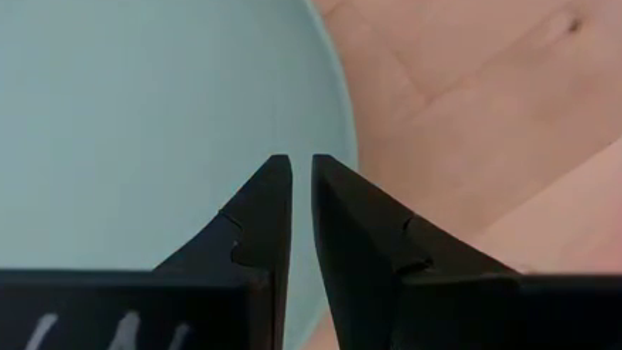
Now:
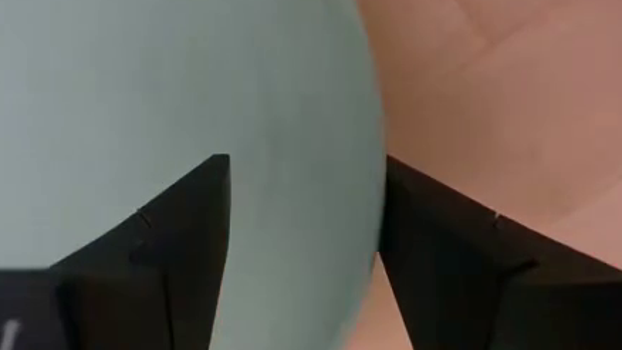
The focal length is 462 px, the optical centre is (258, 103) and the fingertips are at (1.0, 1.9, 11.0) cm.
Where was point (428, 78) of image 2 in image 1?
[387, 123]
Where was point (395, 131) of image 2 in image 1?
[364, 160]
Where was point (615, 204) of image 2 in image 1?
[517, 221]
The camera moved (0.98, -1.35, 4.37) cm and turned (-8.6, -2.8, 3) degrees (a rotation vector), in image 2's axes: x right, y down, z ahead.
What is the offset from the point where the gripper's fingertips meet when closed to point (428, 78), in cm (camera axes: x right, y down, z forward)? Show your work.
In image 1: (387, 123)
Lens distortion: small
With the camera's turn undone = (387, 123) rotated by (8.6, 2.8, -3) degrees = (412, 46)
Parallax in y = 46 - 78 = -32 px
Pixels from centre = 46 - 103 = -57 px
Depth = (focal length * move down - pixels from centre * move ahead) / parallax = (462 * (-1.35) - (-57) * 4.37) / (-32) = (-623.7 - (-249.09)) / (-32) = -374.61 / (-32) = 11.7 cm
Right of the camera = (x - centre x) * depth / focal length = (428 - 258) * 11.7 / 462 = 4.3 cm
Down from the camera = (y - centre y) * depth / focal length = (78 - 103) * 11.7 / 462 = -0.6 cm
Offset = (right, down, depth) - fingertips = (4.3, -0.6, 11.7) - (1.0, 1.9, 11.0) = (3.3, -2.5, 0.7) cm
If I closed now, would that point be between the fingertips? no
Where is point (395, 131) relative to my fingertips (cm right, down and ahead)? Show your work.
In image 1: (364, 160)
Lens distortion: small
With the camera's turn undone = (364, 160) rotated by (8.6, 2.8, -3) degrees = (388, 84)
Parallax in y = 84 - 131 = -47 px
Pixels from centre = 84 - 103 = -19 px
Depth = (focal length * move down - pixels from centre * move ahead) / parallax = (462 * (-1.35) - (-19) * 4.37) / (-47) = (-623.7 - (-83.03)) / (-47) = -540.67 / (-47) = 11.5 cm
Right of the camera = (x - centre x) * depth / focal length = (395 - 258) * 11.5 / 462 = 3.4 cm
Down from the camera = (y - centre y) * depth / focal length = (131 - 103) * 11.5 / 462 = 0.7 cm
Offset = (right, down, depth) - fingertips = (3.4, 0.7, 11.5) - (1.0, 1.9, 11.0) = (2.4, -1.2, 0.5) cm
If I closed now, would that point be between the fingertips? maybe
